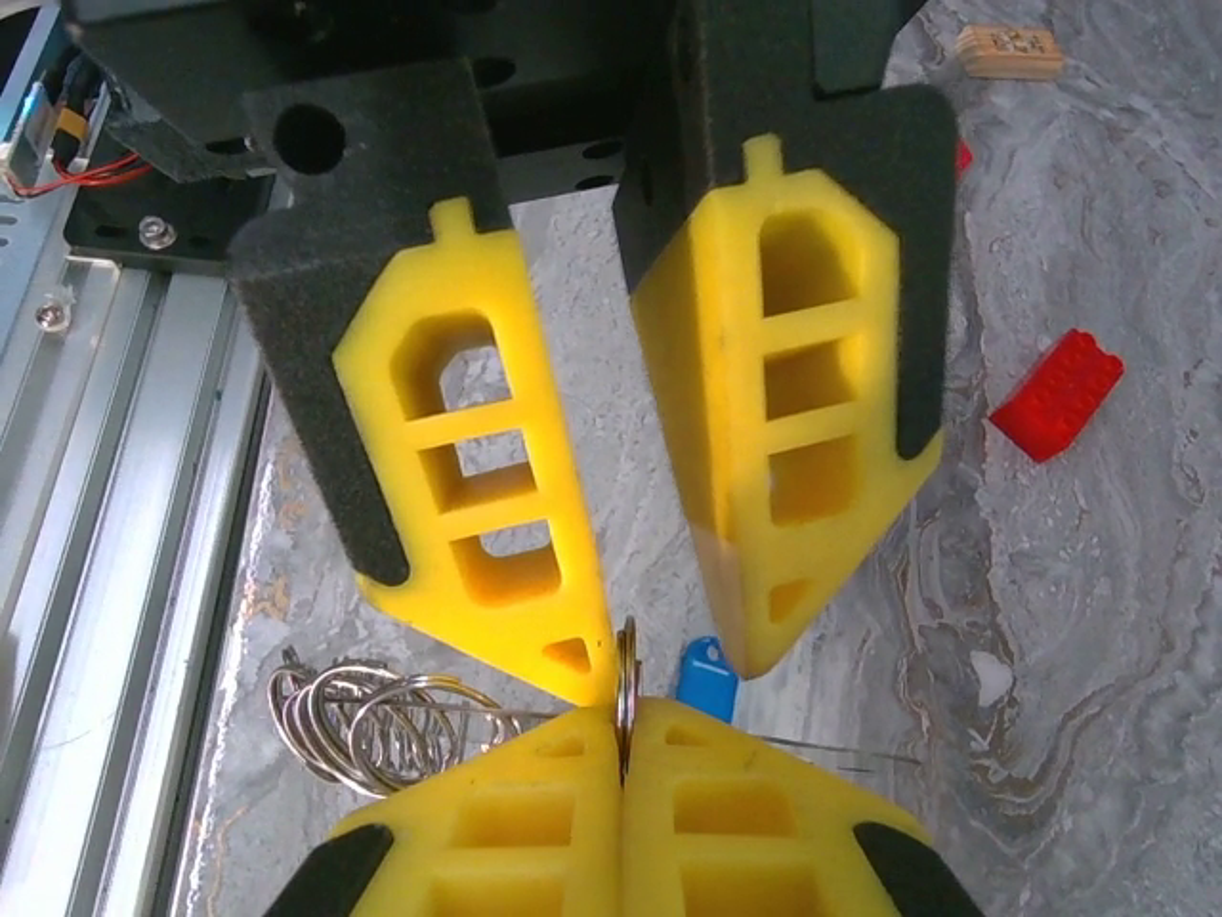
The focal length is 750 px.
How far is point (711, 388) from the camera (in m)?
0.08
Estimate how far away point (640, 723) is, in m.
0.08
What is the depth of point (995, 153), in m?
0.43
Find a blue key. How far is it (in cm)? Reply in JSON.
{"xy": [707, 681], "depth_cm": 27.1}
